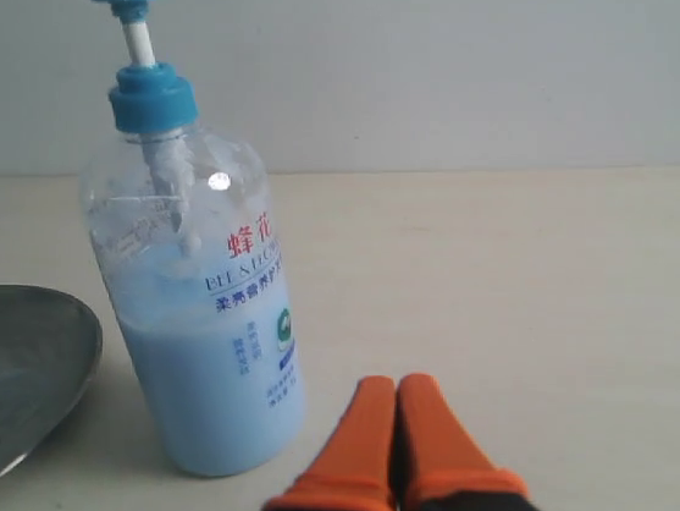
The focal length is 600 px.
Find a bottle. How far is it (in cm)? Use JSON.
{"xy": [202, 314], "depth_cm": 28.3}
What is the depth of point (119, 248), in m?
0.27
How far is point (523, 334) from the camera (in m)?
0.43
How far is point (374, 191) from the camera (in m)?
0.66
